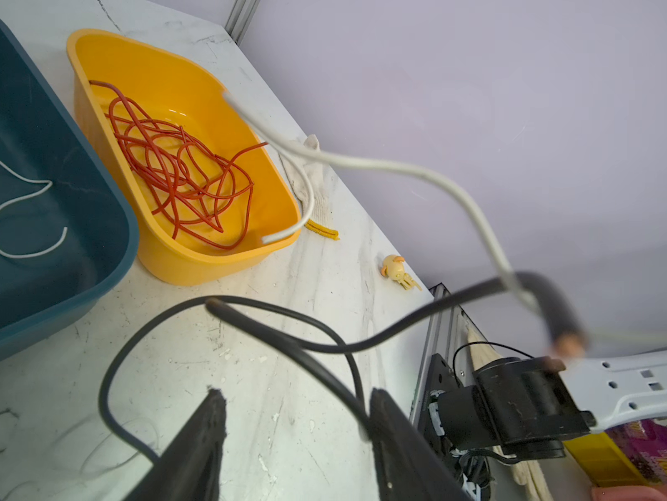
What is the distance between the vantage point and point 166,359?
20.4 cm

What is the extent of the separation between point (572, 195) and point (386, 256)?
319mm

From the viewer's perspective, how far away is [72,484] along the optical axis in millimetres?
141

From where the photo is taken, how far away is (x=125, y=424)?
0.554 feet

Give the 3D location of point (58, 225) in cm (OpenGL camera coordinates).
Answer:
(-20.8, 1.7, -18.9)

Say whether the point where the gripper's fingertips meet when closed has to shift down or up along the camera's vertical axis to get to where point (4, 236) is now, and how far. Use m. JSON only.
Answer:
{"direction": "up", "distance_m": 0.058}

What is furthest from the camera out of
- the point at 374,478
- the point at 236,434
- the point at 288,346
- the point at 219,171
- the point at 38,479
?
the point at 219,171

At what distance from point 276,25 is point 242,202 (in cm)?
49.1

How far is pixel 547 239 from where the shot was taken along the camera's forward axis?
563mm

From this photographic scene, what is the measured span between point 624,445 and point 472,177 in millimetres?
584

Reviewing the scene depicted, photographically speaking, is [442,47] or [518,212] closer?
[442,47]

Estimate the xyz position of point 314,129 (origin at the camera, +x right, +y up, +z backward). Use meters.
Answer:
(-0.049, 0.264, -0.653)

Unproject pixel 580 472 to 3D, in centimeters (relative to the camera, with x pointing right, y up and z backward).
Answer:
(49.5, -42.0, -64.1)

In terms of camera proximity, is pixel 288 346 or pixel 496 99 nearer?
pixel 288 346

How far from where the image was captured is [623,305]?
556 millimetres

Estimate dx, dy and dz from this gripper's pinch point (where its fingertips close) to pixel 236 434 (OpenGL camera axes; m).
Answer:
(-0.065, -0.085, -0.121)

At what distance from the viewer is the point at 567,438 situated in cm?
29.9

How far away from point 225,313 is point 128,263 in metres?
0.084

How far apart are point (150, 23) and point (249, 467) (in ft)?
1.871

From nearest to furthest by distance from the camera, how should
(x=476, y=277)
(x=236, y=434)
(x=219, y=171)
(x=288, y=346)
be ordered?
(x=288, y=346), (x=236, y=434), (x=219, y=171), (x=476, y=277)

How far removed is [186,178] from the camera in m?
0.281

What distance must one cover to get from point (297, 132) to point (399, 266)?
1.049 feet

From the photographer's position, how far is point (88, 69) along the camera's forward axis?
23.5 centimetres

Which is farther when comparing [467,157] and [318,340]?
[467,157]

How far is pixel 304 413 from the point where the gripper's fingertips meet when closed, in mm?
196

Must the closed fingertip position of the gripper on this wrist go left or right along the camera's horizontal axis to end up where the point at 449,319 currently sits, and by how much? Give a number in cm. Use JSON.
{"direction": "right", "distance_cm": 24.0}

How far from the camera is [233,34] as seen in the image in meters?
0.632
